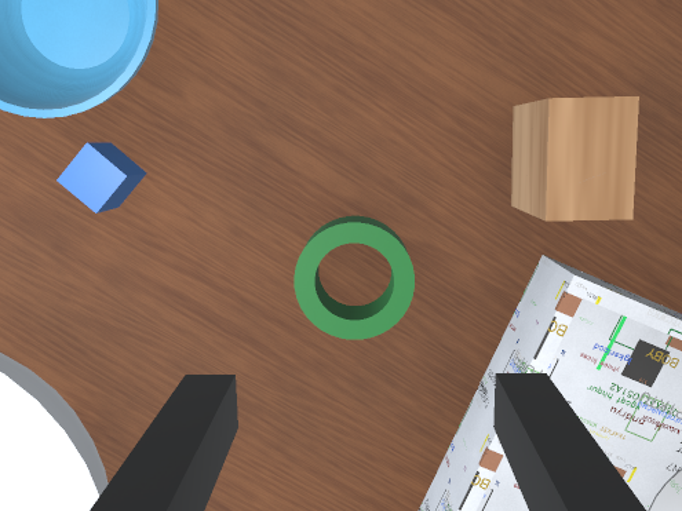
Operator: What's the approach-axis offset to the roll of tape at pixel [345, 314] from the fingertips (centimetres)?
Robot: About 8.7 centimetres.
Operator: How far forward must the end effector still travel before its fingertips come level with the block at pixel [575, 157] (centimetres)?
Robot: About 5.9 centimetres.
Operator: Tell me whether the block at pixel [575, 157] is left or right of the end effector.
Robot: Right.
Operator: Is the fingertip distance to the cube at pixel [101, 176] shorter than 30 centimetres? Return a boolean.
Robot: True
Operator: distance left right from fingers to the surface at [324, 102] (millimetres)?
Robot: 17 millimetres to the left.
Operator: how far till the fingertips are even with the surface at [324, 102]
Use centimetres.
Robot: About 10.4 centimetres.
